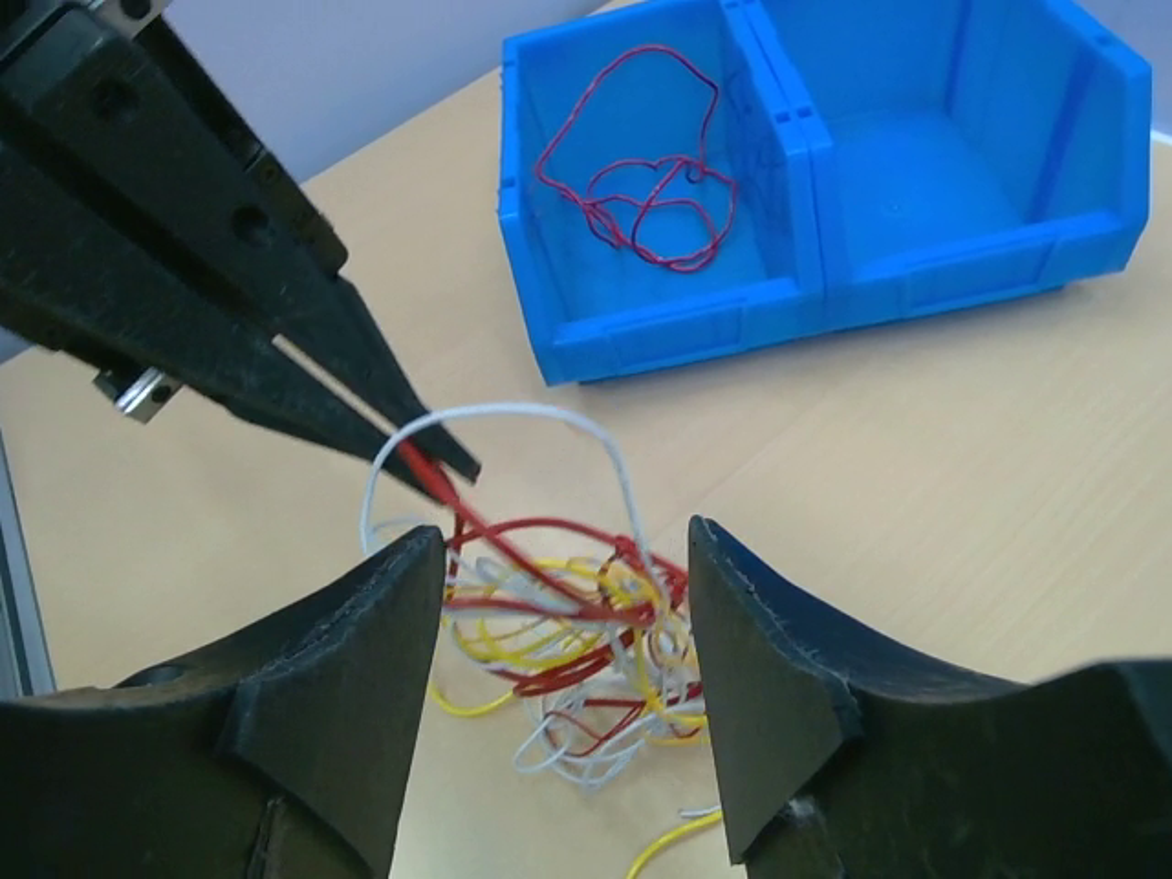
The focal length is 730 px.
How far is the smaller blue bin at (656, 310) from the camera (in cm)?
34.5
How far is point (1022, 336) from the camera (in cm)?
38.0
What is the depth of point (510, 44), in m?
0.47
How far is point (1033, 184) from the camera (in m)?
0.40
